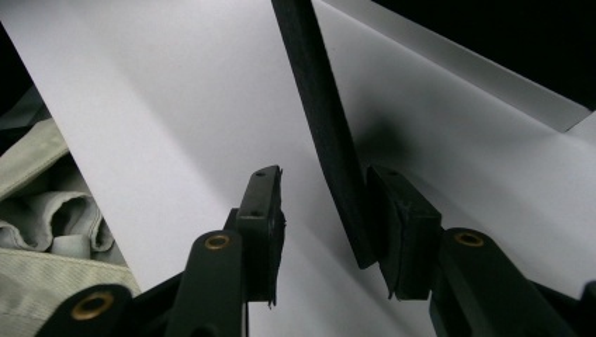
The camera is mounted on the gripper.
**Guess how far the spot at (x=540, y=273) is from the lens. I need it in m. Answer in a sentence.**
The camera sees the spot at (x=540, y=273) at a depth of 0.105 m.

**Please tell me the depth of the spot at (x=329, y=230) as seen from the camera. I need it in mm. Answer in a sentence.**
The distance between the lens and the spot at (x=329, y=230) is 131 mm.

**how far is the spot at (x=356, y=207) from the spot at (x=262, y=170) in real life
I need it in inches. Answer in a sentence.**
Taking depth into account, the spot at (x=262, y=170) and the spot at (x=356, y=207) are 1.4 in apart.

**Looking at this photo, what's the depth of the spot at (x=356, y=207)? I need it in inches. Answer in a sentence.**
The spot at (x=356, y=207) has a depth from the camera of 3.1 in.

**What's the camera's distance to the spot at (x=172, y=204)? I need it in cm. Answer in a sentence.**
From the lens, the spot at (x=172, y=204) is about 15.9 cm away.

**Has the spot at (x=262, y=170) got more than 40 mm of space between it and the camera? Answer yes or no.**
Yes.

